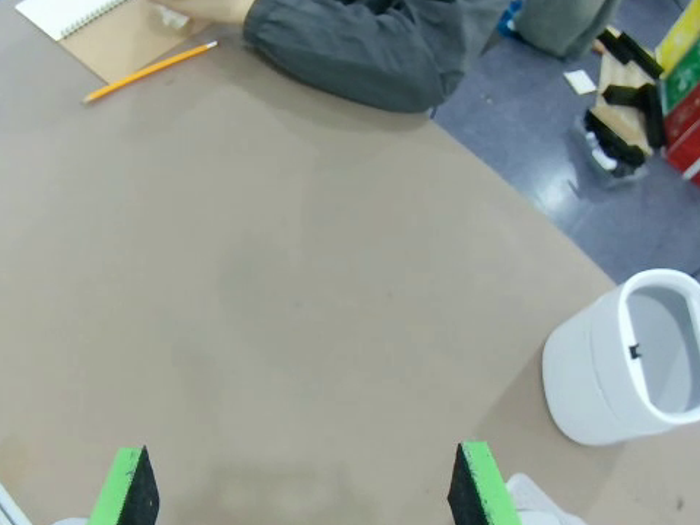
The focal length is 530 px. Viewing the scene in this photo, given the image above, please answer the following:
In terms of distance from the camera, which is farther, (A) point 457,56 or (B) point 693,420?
(A) point 457,56

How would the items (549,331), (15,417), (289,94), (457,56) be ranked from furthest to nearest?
1. (289,94)
2. (457,56)
3. (549,331)
4. (15,417)

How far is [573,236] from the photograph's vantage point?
1666 mm

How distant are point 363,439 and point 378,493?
0.162 feet

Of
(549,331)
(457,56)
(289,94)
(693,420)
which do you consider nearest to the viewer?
(693,420)

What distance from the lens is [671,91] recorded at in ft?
6.320

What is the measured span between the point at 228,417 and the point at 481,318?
0.259m

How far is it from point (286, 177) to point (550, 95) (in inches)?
67.98

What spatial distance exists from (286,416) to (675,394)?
0.373 metres

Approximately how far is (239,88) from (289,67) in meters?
0.064

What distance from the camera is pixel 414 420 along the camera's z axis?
456mm

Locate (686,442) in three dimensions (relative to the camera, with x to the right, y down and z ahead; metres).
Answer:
(0.384, 0.192, 0.489)

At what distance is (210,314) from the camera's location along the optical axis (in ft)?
1.537

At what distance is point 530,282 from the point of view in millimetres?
536

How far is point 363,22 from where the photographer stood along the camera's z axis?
533 mm

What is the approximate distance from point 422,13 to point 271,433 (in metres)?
0.455

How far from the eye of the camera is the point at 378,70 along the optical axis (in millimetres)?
544

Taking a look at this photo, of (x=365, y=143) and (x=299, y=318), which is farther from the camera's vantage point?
(x=365, y=143)

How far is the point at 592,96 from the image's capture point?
197.8 cm

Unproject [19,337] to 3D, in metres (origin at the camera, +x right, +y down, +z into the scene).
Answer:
(-0.310, 0.066, 0.428)

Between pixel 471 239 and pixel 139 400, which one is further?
pixel 471 239

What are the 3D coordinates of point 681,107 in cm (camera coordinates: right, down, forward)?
(133.1, -64.4, 177.8)

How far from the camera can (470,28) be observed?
535 mm
